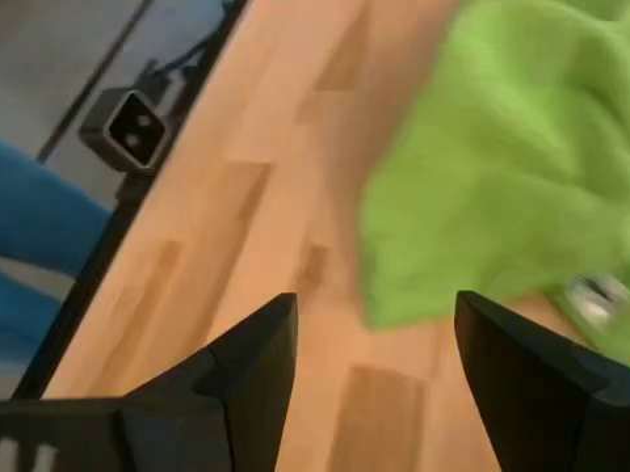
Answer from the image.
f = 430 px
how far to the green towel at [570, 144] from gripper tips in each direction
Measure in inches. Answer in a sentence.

The TCP reaches the green towel at [570, 144] after a tool-frame translation of 4.0 inches to the right, 1.0 inches up and 4.4 inches forward.

